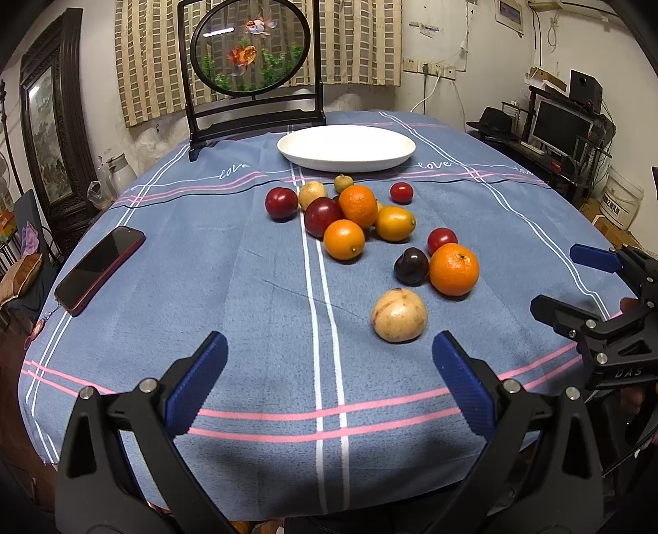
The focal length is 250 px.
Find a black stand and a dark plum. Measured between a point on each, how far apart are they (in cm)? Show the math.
Black stand: at (252, 49), depth ≈ 43.3 cm
Dark plum: at (411, 266), depth ≈ 20.0 cm
Gap in the image plane ≈ 57.9 cm
Depth gap = 43.3 - 20.0 = 23.3 cm
Total distance = √(gap in the image plane² + depth gap²) = √(57.9² + 23.3²) = 62.4 cm
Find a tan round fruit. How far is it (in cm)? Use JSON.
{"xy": [399, 315], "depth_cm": 16.0}
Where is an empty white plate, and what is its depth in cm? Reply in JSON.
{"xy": [345, 147], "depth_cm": 47.5}
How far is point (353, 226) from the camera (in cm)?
22.4
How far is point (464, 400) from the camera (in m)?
0.072
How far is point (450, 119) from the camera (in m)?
1.204
